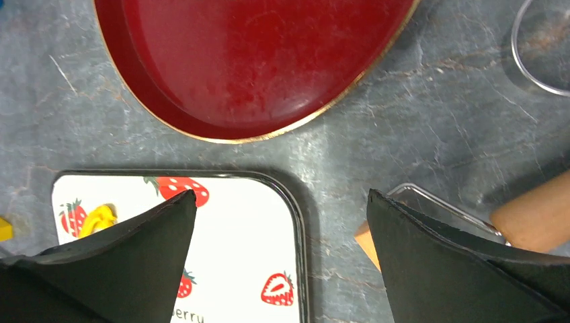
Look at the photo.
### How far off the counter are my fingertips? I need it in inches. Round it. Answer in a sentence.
The drop is 3 inches.

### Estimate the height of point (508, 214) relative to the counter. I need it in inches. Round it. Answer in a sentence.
Its height is 1 inch.

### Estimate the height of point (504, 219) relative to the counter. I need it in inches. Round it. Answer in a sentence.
Its height is 1 inch.

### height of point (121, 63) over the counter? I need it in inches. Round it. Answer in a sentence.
It's 1 inch up.

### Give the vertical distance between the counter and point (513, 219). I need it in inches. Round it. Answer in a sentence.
It's 1 inch up.

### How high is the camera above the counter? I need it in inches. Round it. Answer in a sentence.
It's 8 inches up.

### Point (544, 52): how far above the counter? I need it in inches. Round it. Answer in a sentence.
Its height is 0 inches.

